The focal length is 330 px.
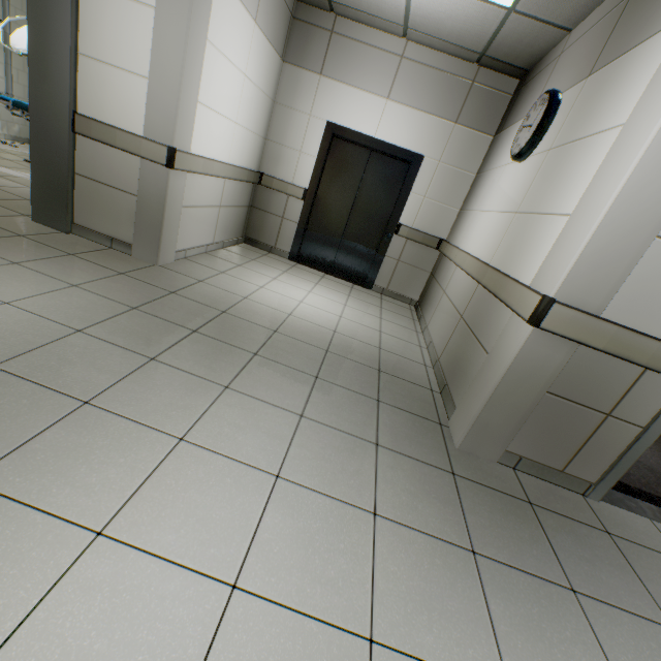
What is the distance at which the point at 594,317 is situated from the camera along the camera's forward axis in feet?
6.03

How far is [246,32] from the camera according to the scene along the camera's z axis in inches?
139

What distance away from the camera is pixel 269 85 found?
4461 mm

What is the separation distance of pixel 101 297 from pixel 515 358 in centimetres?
296

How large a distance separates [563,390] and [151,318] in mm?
2880

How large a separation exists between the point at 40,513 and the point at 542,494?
8.59ft

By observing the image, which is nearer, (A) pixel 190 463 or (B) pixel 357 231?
(A) pixel 190 463

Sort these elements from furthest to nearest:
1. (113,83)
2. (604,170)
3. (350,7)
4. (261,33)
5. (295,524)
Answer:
(350,7), (261,33), (113,83), (604,170), (295,524)

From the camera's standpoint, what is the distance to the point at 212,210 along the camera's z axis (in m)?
4.20

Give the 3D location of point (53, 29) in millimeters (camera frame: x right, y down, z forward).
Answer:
(-2342, -2542, 2791)

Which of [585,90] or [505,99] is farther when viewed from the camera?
[505,99]

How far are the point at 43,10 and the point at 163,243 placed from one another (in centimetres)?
200

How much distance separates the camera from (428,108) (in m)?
4.57

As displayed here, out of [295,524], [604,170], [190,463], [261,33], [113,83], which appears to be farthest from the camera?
[261,33]

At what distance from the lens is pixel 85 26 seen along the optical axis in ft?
9.24

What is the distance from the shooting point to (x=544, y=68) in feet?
11.4

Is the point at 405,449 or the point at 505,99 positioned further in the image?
the point at 505,99

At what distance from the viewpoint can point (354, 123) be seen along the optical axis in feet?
15.6

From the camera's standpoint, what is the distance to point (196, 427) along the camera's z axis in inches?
67.2

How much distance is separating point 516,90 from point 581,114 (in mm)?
2563

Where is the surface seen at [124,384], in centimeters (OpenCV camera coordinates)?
(-113, 30, 180)

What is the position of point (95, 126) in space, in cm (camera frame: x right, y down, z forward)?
(-216, -188, 304)

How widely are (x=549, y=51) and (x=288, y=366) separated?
14.1ft
